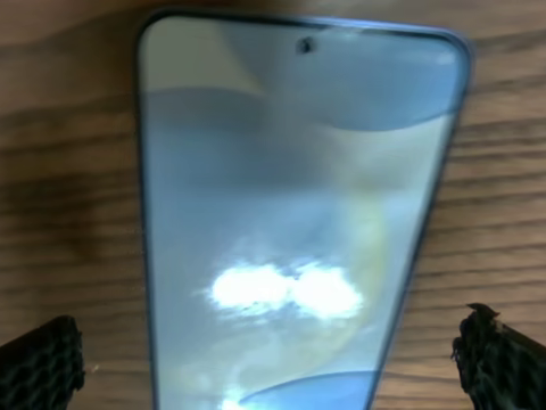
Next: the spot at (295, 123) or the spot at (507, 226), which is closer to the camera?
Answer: spot at (295, 123)
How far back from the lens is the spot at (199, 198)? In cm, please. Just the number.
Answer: 9.5
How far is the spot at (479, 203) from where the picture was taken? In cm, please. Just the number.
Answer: 10.8
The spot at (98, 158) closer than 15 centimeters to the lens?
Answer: yes
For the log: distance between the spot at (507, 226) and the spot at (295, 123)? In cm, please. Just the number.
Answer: 7.3
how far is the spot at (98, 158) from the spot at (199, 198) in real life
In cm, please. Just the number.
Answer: 2.9
